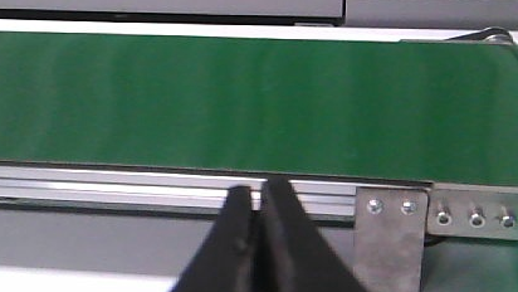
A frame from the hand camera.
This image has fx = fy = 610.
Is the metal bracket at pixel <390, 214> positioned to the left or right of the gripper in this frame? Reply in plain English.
Relative to my fingers, the metal bracket at pixel <390, 214> is on my right.
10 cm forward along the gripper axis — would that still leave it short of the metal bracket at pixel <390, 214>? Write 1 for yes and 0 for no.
1
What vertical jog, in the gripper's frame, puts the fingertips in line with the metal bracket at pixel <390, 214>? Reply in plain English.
In the gripper frame, the vertical correction needed to align with the metal bracket at pixel <390, 214> is 9.7 cm down.
